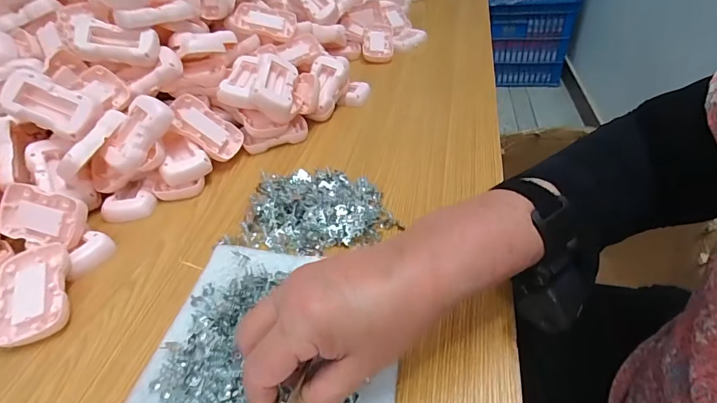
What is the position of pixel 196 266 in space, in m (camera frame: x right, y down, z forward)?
(-0.157, 0.063, 0.404)

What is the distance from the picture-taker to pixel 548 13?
1846 millimetres

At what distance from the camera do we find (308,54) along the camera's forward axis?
2.056 feet

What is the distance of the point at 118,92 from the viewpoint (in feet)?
1.631

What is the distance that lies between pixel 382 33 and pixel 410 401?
25.90 inches

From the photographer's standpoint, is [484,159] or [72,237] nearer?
[72,237]

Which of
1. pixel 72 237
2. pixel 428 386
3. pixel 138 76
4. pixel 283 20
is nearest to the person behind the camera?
pixel 428 386

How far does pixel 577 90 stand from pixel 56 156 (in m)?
2.064

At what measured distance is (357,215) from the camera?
42.0cm

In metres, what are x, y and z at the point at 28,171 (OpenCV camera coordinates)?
(-0.361, -0.032, 0.464)

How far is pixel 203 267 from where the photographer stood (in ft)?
1.320

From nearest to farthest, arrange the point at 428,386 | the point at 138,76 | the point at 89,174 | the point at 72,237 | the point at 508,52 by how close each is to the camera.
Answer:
the point at 428,386, the point at 72,237, the point at 89,174, the point at 138,76, the point at 508,52

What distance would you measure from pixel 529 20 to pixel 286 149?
1.765m

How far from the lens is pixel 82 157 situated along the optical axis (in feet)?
1.429

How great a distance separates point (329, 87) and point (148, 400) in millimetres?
434

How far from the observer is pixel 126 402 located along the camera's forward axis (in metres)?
0.298

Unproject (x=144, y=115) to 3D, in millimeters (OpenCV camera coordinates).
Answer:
(-235, -95, 462)

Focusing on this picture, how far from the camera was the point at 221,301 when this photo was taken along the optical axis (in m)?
0.350

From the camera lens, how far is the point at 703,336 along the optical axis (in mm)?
241

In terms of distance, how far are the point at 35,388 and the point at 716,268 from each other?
1.605 feet

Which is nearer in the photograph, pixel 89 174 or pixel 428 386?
pixel 428 386

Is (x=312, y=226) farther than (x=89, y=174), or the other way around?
(x=89, y=174)

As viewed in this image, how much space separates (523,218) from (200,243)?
320 mm
